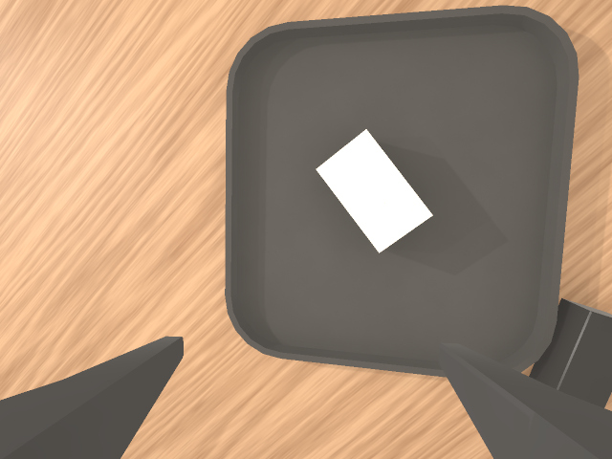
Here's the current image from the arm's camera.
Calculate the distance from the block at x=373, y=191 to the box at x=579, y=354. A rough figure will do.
173 millimetres
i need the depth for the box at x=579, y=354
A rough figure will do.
202 millimetres
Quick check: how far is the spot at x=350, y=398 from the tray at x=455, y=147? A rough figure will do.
223 millimetres
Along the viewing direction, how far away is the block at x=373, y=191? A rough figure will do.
215 millimetres
